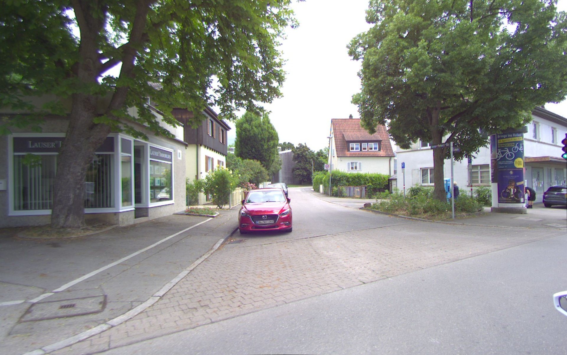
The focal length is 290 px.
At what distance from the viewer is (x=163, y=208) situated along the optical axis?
41.7 feet

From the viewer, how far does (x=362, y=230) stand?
9.50 metres

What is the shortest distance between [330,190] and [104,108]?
80.3 ft

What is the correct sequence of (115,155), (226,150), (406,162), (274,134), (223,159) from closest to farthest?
(115,155) < (406,162) < (223,159) < (226,150) < (274,134)

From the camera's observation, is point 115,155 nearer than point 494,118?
Yes

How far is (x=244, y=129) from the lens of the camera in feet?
130

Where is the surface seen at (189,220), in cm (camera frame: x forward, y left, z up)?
(1124, 374, -153)

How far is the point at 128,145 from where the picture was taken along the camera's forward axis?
9990 millimetres

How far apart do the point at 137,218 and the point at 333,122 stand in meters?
39.7

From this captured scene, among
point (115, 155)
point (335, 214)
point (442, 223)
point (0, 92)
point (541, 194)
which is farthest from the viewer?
point (541, 194)

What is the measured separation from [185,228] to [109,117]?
391 centimetres

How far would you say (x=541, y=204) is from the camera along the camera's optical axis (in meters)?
18.3

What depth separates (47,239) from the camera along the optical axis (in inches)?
277

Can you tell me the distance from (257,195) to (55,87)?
277 inches

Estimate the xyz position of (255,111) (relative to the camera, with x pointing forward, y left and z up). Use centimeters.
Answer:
(1036, 109, 233)

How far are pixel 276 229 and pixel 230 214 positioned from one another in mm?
5239

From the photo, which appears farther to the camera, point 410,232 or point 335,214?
point 335,214

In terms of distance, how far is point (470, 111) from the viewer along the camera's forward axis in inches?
447

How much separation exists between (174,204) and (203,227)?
460 centimetres

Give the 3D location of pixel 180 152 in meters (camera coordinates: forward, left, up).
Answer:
(14.93, 5.39, 1.35)

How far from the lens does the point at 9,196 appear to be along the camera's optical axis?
883cm

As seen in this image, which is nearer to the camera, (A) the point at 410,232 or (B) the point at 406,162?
(A) the point at 410,232

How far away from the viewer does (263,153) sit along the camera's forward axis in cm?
4014
